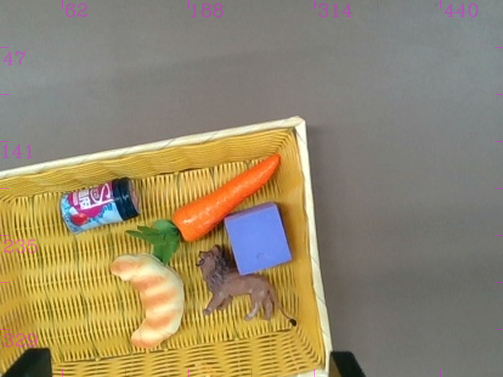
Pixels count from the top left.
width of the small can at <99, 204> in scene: 4.5 cm.
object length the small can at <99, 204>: 8.3 cm.
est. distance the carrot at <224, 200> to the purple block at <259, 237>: 5.9 cm.
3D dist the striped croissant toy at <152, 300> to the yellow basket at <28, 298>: 16.6 cm.
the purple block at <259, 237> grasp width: 6.0 cm.
